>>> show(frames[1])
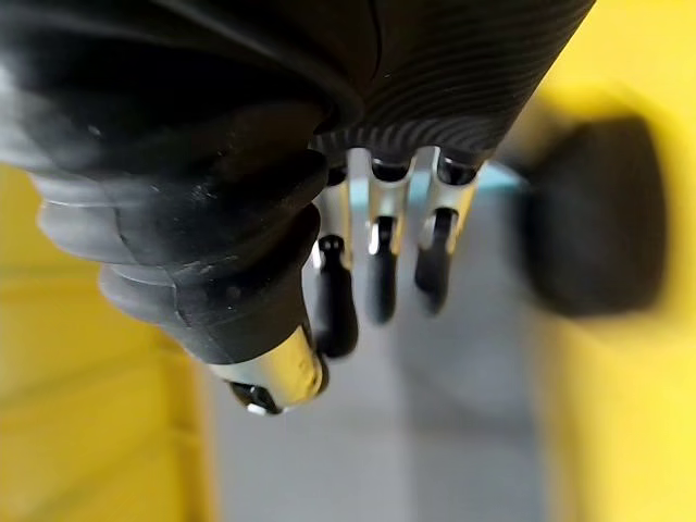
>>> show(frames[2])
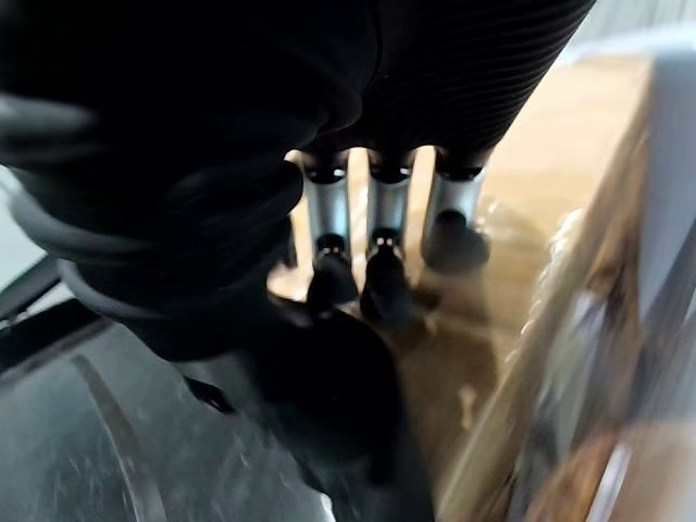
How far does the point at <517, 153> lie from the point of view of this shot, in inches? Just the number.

6.7

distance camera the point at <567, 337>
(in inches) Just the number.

6.6

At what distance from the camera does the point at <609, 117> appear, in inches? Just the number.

6.9

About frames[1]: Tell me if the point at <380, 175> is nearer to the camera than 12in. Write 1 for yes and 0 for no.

1

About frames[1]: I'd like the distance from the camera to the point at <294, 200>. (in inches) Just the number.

2.5

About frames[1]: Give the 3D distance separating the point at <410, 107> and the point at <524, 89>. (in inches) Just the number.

1.1

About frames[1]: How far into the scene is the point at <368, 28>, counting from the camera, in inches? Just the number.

2.2

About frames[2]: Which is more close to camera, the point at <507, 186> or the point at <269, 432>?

point at <269, 432>

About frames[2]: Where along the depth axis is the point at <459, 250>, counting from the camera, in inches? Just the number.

4.7

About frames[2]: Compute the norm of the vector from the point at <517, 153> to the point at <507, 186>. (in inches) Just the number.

1.0

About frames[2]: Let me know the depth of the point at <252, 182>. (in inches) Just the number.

2.4

